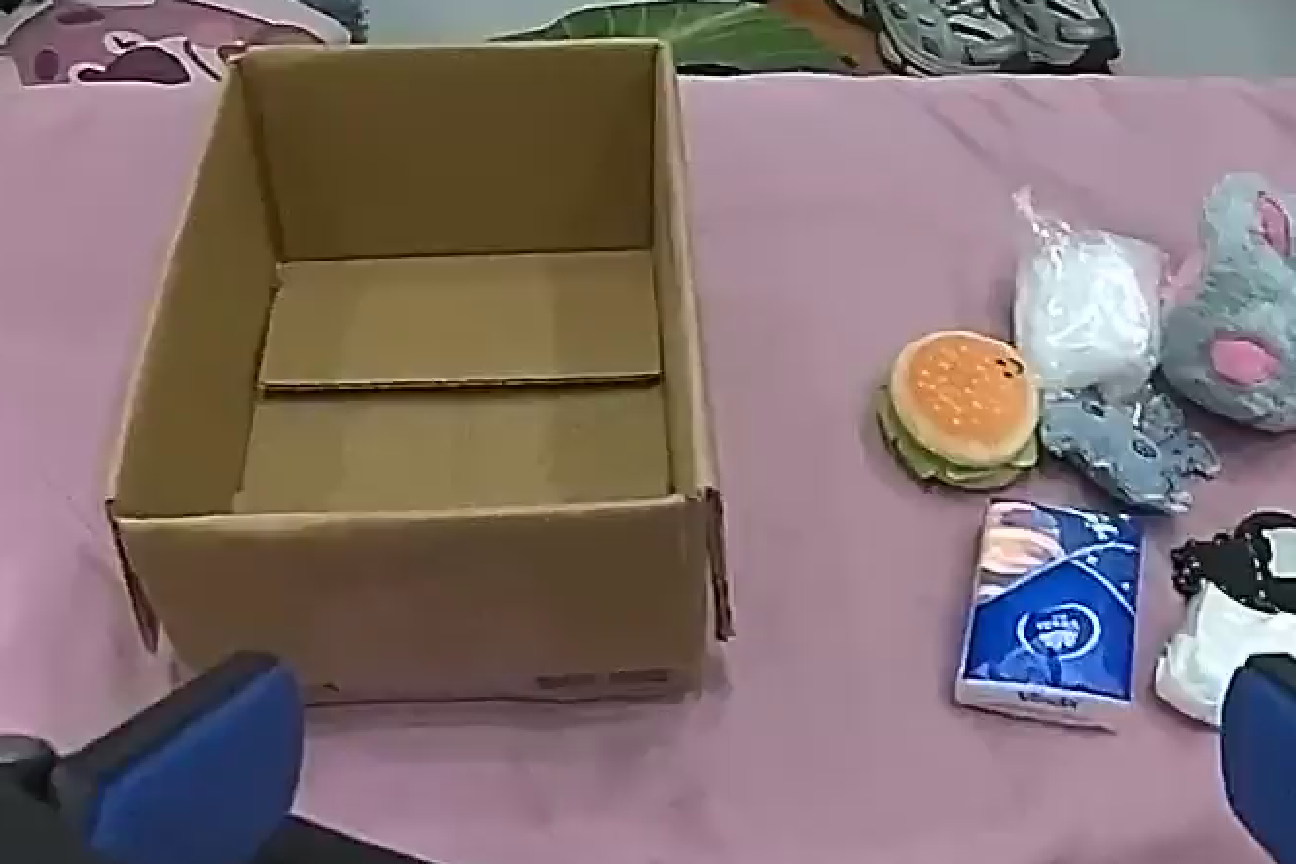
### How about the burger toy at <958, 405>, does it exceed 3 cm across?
yes

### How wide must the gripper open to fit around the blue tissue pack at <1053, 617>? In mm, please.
53 mm

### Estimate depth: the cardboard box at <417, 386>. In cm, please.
48 cm

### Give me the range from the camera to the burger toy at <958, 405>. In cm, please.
48 cm

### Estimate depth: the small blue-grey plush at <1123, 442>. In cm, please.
48 cm

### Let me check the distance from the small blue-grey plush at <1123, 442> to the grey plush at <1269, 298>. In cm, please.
7 cm

